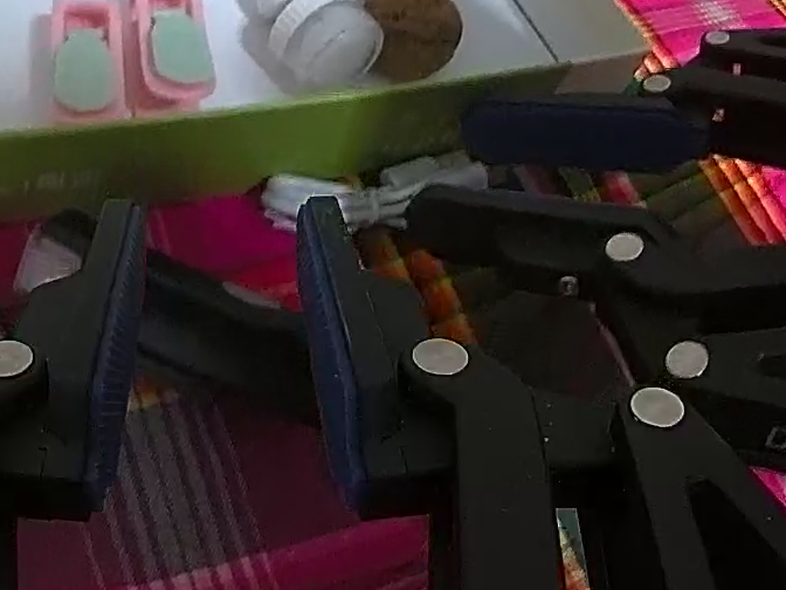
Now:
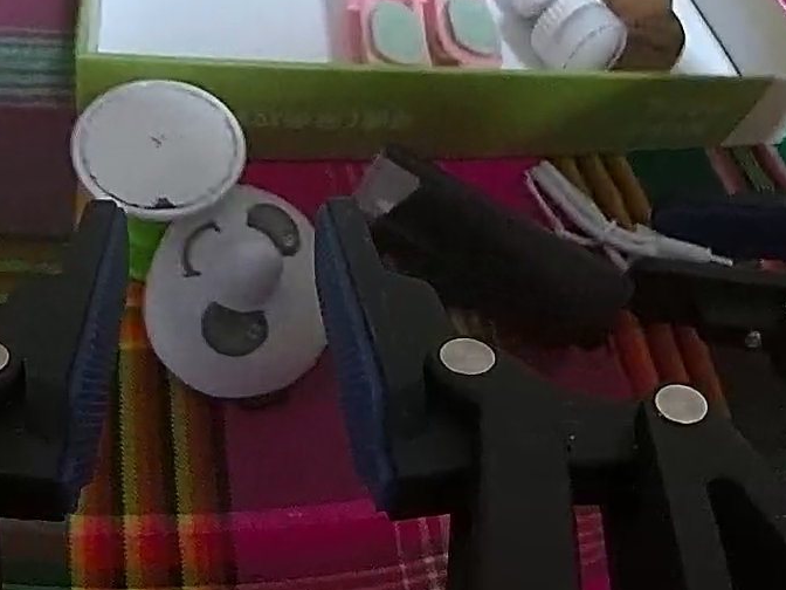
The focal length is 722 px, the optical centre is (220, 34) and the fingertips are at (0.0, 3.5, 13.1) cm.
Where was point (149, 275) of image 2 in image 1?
out of view
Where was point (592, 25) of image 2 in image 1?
[334, 27]
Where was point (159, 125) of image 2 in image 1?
out of view
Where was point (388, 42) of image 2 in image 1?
[70, 88]
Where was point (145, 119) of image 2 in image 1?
out of view
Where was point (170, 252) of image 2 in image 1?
out of view
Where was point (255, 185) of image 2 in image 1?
out of view
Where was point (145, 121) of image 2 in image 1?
out of view
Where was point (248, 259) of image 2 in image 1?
out of view
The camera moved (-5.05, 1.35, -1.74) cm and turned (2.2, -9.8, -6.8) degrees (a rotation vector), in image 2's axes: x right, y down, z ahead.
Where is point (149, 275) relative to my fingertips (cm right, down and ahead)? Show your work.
Same point in image 1: out of view, so can't triangulate
Estimated depth ≈ 13.6 cm
Right of the camera ≈ -1.4 cm
Down from the camera ≈ 4.7 cm
From the fingertips = (right, down, depth) - fingertips = (-1.4, 4.7, 13.6) - (0.0, 3.5, 13.1) = (-1.4, 1.2, 0.5) cm
Would the fingertips close on that exact spot? maybe
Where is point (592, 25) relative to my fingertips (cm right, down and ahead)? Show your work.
Same point in image 1: (334, 27)
Lens distortion: too large to triangulate
Estimated depth ≈ 19.5 cm
Right of the camera ≈ 11.1 cm
Down from the camera ≈ -0.3 cm
From the fingertips = (right, down, depth) - fingertips = (11.1, -0.3, 19.5) - (0.0, 3.5, 13.1) = (11.1, -3.8, 6.4) cm
Would the fingertips close on that exact spot? no
